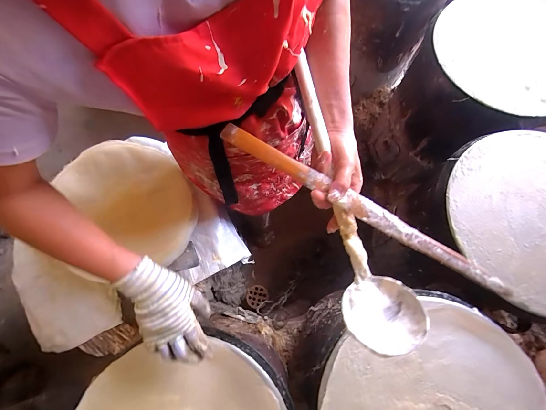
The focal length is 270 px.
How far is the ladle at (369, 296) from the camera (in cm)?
35.4
